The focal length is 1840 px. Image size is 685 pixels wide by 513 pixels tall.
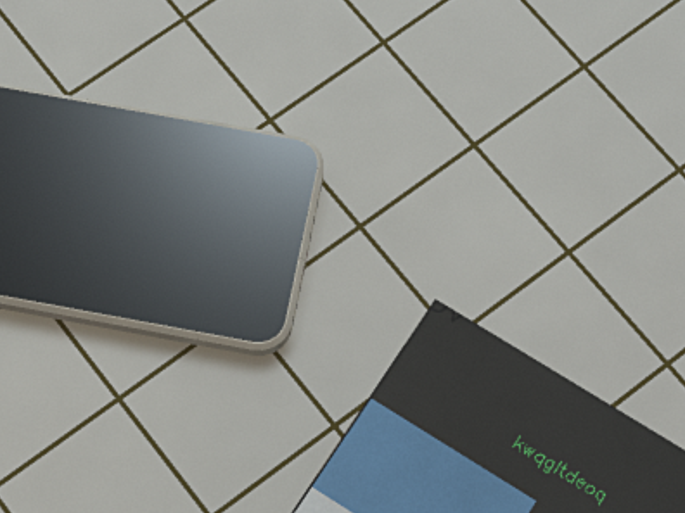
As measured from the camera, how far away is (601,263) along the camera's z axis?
558 millimetres

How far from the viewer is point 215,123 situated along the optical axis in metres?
0.562

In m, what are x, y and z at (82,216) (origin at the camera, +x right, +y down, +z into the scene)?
(-0.078, -0.012, 0.549)

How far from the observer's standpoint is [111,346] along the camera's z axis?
1.781 ft

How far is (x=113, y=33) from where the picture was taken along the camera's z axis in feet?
1.908

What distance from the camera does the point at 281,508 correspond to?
1.727 ft

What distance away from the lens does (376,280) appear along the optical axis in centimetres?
55.3

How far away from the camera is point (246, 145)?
55.9cm

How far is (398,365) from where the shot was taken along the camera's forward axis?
472 millimetres

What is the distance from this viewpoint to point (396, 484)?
1.509 feet
